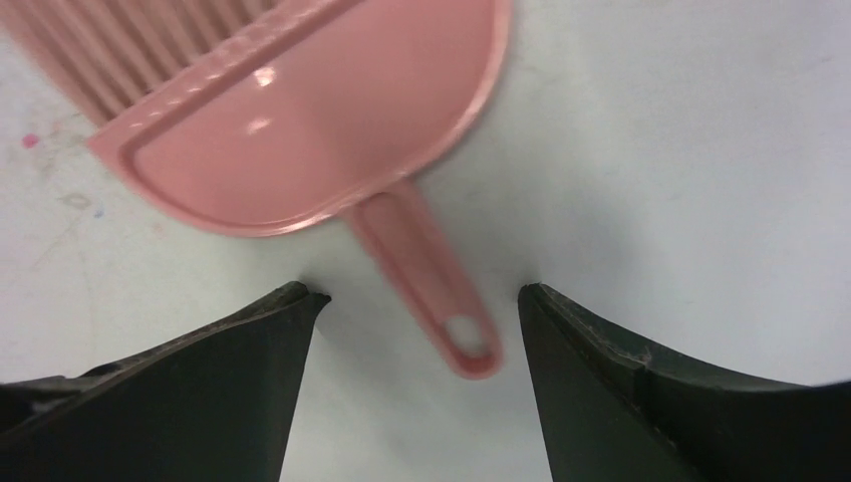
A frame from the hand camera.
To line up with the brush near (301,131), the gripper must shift left.
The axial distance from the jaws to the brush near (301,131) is 2.0cm.
